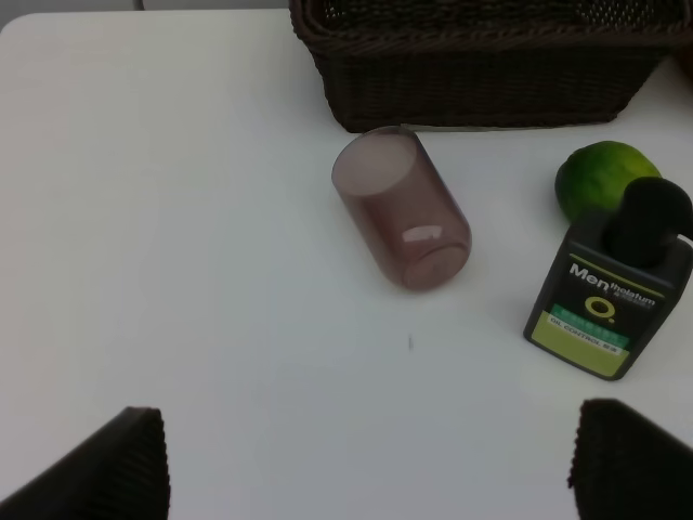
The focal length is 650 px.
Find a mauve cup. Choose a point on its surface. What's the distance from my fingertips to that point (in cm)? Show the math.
Where the fingertips would meet: at (370, 424), depth ≈ 12.4 cm
Mauve cup: at (402, 211), depth ≈ 40.8 cm
Ahead = object depth - fingertip depth = 40.8 - 12.4 = 28.4 cm
Right of the fingertips ≈ 2.8 cm
Down from the fingertips ≈ -6.3 cm
Straight-line distance = √(ahead² + right² + down²) = √(28.4² + 2.8² + (-6.3)²) = 29.2 cm
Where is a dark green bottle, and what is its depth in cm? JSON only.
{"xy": [611, 287], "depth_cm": 33.9}
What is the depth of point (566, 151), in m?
0.524
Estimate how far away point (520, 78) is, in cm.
48.4
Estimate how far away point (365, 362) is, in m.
0.412
